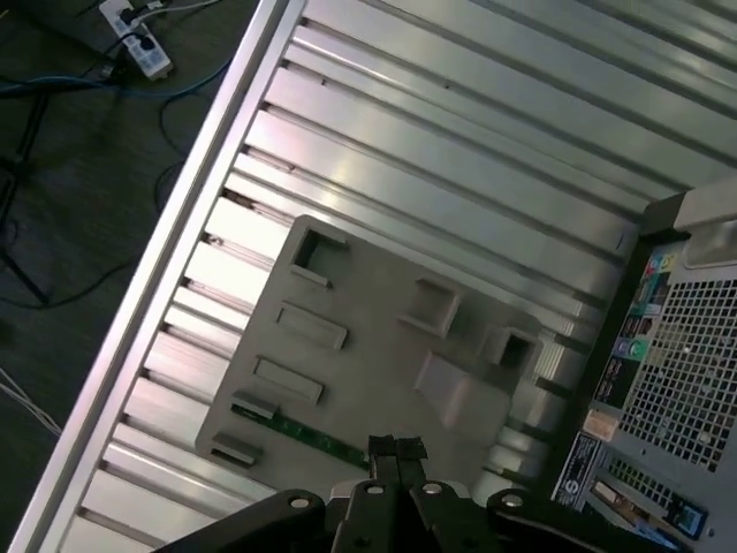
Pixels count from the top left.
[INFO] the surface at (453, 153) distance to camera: 38 centimetres
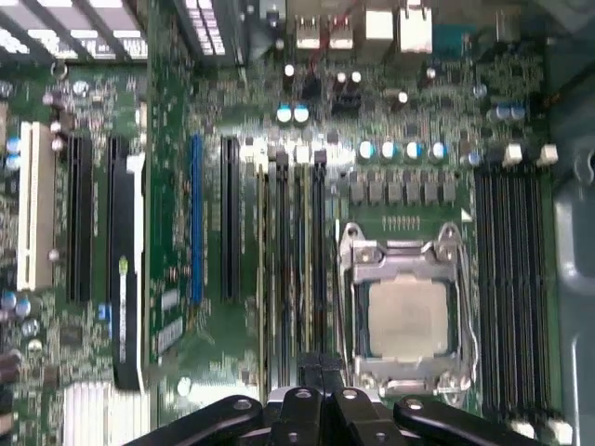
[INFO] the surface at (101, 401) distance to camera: 19 centimetres
